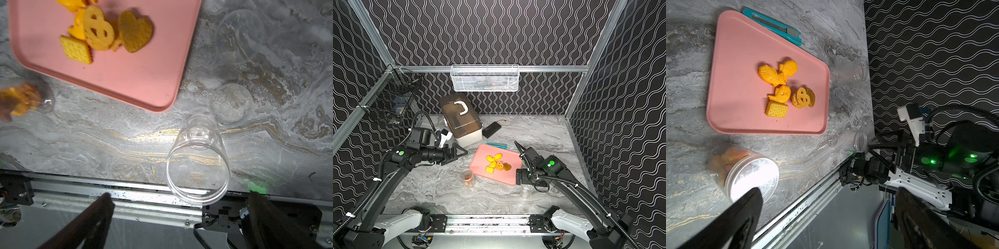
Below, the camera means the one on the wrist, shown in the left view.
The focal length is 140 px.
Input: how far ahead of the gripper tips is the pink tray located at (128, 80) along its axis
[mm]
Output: 181
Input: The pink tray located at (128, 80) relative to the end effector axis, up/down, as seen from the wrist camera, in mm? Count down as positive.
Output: -41
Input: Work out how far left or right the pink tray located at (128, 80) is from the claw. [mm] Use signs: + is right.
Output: -93
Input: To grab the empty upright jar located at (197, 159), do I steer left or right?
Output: right
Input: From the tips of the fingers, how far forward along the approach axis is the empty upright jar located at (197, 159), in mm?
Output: 139
